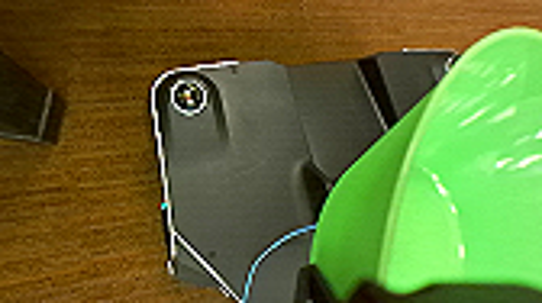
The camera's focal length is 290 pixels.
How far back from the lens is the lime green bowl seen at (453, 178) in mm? 173 mm
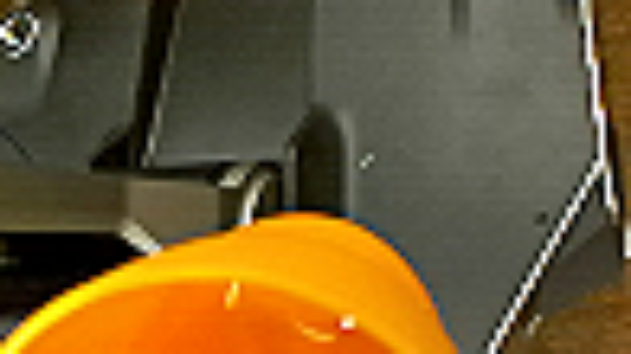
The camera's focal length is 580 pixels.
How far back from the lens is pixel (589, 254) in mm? 432 mm
